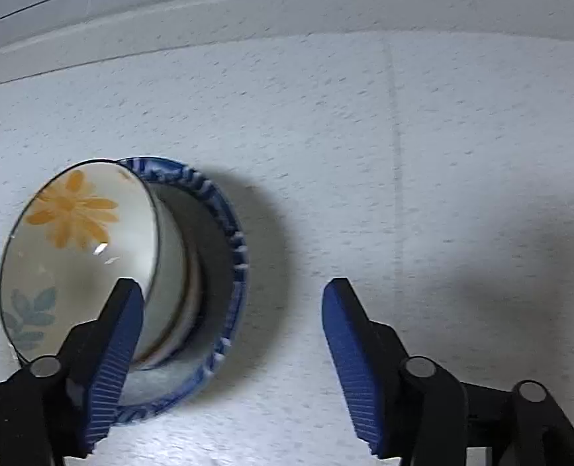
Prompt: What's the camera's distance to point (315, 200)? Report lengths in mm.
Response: 281 millimeters

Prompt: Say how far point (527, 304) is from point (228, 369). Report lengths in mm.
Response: 199 millimeters

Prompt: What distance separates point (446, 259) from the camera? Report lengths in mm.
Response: 251 millimeters

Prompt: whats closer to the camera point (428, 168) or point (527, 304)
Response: point (527, 304)

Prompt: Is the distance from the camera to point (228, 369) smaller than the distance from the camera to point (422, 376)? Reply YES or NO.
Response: NO

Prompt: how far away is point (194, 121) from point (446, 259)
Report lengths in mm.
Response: 225 millimeters

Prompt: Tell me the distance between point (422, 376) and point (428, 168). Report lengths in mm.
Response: 220 millimeters

